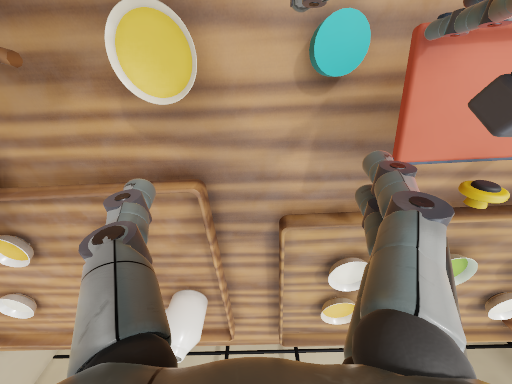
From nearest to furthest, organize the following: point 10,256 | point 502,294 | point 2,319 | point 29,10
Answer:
point 29,10 < point 10,256 < point 502,294 < point 2,319

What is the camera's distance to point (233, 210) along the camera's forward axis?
414 mm

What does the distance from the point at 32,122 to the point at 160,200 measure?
0.759ft

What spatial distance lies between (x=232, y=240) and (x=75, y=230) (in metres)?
0.346

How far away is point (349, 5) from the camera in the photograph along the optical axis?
25.1cm

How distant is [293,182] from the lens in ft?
1.246

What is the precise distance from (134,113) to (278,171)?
0.259 m

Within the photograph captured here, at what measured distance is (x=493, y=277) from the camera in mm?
514

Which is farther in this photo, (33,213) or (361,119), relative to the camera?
(33,213)

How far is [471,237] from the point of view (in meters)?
0.443

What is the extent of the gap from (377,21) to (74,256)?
74.2 cm

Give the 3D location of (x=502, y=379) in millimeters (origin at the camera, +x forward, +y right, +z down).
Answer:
(1579, 1980, 1506)

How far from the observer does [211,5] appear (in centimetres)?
25.1

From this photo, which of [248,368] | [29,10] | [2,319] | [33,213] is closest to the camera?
[248,368]

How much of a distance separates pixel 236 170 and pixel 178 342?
410mm

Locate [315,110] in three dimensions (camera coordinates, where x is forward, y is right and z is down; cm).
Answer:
(31.4, 9.5, -13.0)

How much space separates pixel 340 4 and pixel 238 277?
0.563 meters

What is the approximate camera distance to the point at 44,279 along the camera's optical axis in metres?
0.520

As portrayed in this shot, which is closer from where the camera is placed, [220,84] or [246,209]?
[220,84]

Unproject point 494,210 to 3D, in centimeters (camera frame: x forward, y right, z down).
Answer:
(38.9, 47.1, 3.7)

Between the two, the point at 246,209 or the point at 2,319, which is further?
the point at 2,319

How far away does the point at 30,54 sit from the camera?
0.910 ft

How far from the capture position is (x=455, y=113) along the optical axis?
21.8cm
